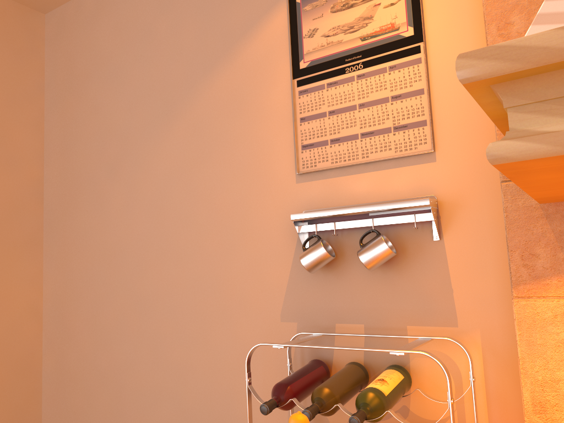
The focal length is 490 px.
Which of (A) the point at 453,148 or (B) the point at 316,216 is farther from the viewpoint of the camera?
(B) the point at 316,216

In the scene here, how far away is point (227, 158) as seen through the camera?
1658 millimetres

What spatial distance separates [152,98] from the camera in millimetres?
1882

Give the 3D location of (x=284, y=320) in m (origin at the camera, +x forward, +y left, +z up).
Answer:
(1.49, -0.01, -0.33)

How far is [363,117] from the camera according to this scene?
4.57 ft

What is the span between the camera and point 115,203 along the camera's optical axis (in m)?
1.96

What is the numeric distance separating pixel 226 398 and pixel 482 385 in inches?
31.8

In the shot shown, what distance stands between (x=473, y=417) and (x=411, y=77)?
34.6 inches

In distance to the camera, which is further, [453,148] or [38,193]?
[38,193]

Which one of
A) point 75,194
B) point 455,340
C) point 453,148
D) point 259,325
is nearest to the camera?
point 455,340

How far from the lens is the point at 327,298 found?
141cm

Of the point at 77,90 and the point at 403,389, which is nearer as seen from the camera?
the point at 403,389

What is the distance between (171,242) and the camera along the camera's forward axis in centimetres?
177

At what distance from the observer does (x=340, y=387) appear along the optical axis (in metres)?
1.18

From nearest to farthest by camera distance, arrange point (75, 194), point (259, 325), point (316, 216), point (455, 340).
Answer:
point (455, 340) → point (316, 216) → point (259, 325) → point (75, 194)

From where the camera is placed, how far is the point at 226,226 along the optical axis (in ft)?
5.38

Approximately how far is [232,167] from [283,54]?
1.32 ft

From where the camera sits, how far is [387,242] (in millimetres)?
1299

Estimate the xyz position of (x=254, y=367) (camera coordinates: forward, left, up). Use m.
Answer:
(1.54, 0.09, -0.49)

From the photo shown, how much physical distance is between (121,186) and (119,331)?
0.57m

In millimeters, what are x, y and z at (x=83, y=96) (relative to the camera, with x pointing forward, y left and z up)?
(2126, 862, 500)

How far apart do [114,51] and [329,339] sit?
4.81 ft

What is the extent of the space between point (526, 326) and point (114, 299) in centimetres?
148
